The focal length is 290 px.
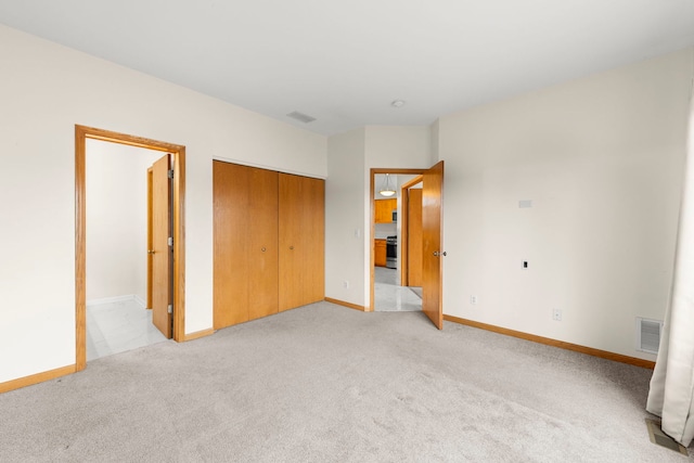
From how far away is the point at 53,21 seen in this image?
209cm

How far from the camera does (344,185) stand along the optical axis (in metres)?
4.48

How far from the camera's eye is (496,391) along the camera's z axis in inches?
86.4

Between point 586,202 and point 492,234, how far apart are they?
0.91m

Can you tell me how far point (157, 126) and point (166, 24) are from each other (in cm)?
108

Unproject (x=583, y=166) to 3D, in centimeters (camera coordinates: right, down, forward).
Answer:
(232, -64, 285)

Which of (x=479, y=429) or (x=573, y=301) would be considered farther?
(x=573, y=301)

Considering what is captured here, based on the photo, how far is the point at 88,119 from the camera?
2512mm

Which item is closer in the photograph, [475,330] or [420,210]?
[475,330]

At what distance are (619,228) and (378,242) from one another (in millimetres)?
6186

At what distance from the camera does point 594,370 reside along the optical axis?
2.52 m

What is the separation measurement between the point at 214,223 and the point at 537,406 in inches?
136

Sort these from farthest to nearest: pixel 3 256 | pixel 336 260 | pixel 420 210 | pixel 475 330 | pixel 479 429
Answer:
pixel 420 210 > pixel 336 260 > pixel 475 330 > pixel 3 256 > pixel 479 429

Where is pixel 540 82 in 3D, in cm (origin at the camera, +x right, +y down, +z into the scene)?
(197, -151, 297)

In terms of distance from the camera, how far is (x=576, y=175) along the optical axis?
289cm

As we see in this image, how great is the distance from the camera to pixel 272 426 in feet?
5.97

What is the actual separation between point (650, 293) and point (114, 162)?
6799 mm

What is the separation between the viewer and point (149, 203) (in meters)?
4.01

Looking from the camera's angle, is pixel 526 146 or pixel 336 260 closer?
pixel 526 146

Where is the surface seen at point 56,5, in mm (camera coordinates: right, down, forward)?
(-1937, -1507, 1947)

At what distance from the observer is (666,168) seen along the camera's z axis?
8.08ft

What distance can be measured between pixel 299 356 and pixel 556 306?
267 centimetres

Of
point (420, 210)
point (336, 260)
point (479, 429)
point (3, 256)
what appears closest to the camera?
point (479, 429)
